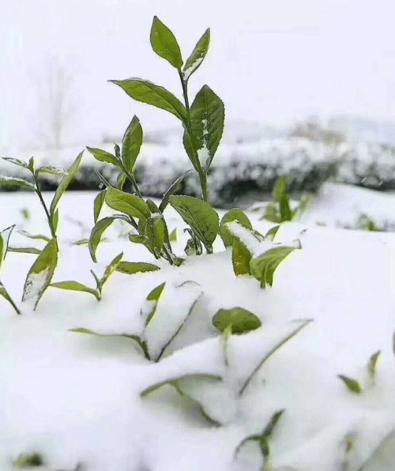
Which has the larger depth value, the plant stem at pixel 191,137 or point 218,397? the plant stem at pixel 191,137
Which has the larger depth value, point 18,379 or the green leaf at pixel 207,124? the green leaf at pixel 207,124
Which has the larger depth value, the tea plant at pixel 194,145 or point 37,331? the tea plant at pixel 194,145
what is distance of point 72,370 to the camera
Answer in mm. around 341 mm
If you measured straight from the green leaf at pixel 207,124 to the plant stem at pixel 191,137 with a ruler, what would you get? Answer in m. around 0.011 m
